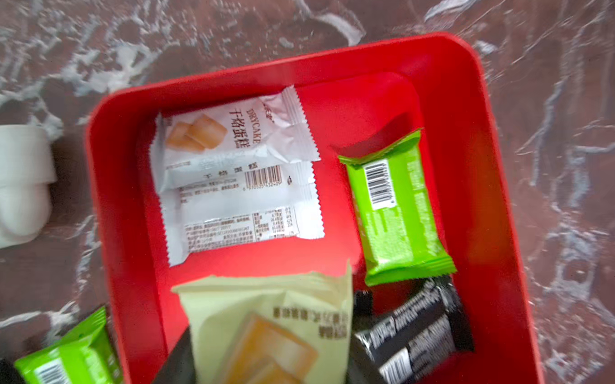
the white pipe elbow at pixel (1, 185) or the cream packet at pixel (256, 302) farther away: The white pipe elbow
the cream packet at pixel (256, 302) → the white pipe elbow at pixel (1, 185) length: 152 millimeters
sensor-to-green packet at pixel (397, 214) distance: 192 millimeters
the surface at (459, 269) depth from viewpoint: 208 millimeters
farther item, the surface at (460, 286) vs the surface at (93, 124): The surface at (460, 286)
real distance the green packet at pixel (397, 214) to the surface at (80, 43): 219 millimeters
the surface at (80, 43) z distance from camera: 166 millimeters
